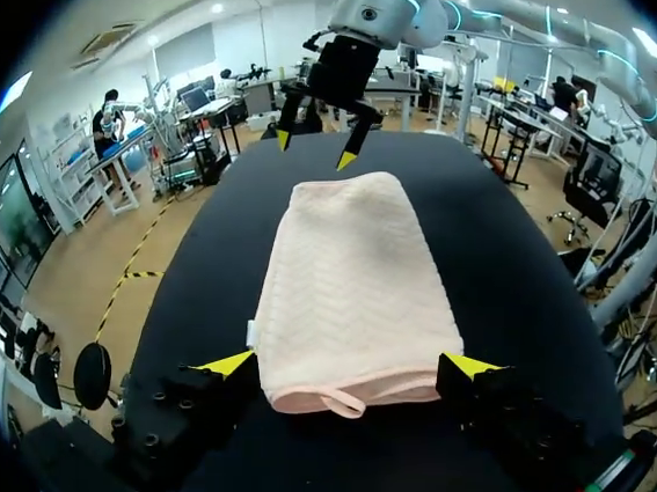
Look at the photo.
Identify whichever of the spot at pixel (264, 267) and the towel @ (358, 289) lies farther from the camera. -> the spot at pixel (264, 267)
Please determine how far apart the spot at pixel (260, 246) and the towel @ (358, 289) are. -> approx. 0.166 meters
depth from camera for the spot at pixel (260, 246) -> approx. 0.353 meters
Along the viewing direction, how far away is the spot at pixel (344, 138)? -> approx. 0.652 meters
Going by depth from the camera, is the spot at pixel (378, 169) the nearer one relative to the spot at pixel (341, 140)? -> yes
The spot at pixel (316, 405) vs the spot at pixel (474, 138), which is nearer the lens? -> the spot at pixel (316, 405)
